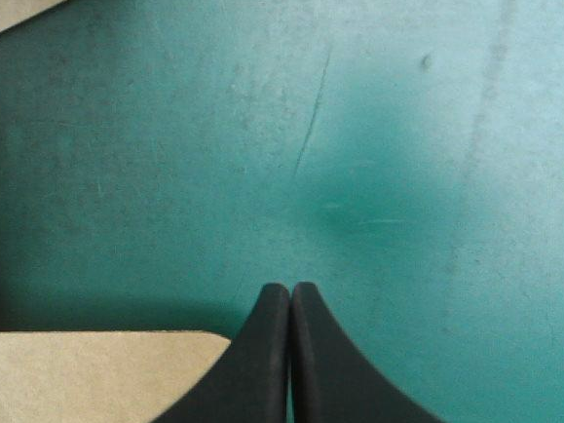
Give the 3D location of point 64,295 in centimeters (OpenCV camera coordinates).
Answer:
(-8.9, 3.5, 20.1)

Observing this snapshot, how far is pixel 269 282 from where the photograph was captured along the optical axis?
183 millimetres

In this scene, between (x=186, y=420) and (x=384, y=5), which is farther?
(x=384, y=5)

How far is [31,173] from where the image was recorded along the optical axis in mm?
190

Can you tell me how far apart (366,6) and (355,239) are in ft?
0.257

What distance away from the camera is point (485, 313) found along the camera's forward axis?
17.1cm

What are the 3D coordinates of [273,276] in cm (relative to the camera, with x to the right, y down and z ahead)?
(-0.3, 2.4, 18.2)

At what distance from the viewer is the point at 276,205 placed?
175 millimetres

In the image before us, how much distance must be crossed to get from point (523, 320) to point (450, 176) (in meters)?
0.057

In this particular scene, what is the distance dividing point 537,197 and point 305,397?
119 millimetres

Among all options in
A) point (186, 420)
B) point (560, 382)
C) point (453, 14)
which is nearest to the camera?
point (186, 420)

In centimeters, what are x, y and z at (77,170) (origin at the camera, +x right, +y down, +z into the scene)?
(-7.9, -1.6, 18.6)

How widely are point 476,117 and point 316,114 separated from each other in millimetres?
52

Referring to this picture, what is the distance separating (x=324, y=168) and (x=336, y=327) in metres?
0.082

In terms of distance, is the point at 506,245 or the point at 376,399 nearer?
the point at 376,399

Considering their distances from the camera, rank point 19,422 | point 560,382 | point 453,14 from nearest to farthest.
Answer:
point 453,14 → point 560,382 → point 19,422

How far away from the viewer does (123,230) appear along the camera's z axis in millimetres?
189

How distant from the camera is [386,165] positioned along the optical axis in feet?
0.538

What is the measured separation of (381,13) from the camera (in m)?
0.152

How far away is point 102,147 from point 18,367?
9.0 cm

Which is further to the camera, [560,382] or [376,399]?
[560,382]

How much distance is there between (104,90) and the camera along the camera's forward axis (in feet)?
0.576

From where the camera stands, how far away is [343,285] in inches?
7.01
